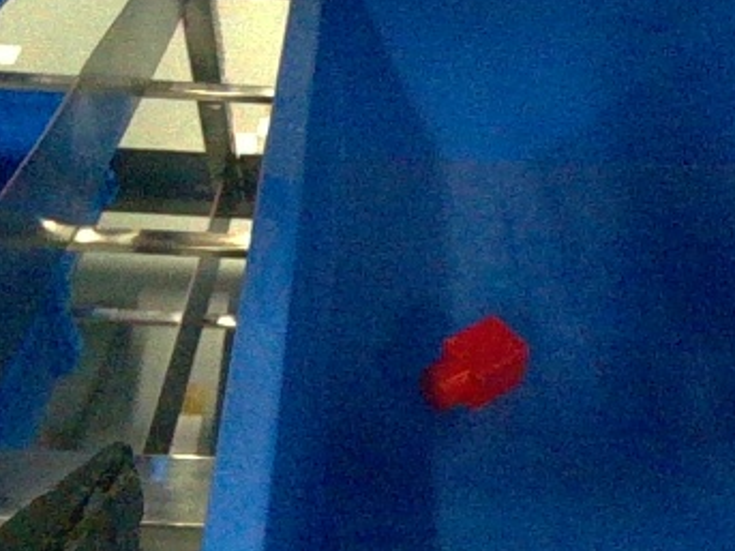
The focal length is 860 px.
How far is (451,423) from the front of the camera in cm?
47.3

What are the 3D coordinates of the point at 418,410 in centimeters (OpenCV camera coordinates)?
(2.9, 7.6, 48.0)

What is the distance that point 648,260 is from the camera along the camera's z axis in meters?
0.576

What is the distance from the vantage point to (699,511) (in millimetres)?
433

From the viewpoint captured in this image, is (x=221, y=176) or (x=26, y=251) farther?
(x=221, y=176)

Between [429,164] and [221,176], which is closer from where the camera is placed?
[429,164]

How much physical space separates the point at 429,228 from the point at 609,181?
15.1cm

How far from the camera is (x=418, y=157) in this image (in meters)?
0.652

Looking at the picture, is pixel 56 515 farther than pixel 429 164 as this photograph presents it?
No

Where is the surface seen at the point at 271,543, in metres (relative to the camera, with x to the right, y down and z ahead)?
(-0.027, 0.076, 0.245)

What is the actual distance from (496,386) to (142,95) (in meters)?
0.508

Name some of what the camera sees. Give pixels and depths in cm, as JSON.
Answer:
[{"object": "red block", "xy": [478, 359], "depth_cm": 46.4}]

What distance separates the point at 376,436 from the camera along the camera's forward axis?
0.466 meters

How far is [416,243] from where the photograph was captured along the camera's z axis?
0.585 m

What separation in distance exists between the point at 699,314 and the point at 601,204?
12.0cm

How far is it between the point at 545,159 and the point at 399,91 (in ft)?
0.417

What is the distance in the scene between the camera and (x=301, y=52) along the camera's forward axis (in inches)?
16.96

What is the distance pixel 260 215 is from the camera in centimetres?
33.4
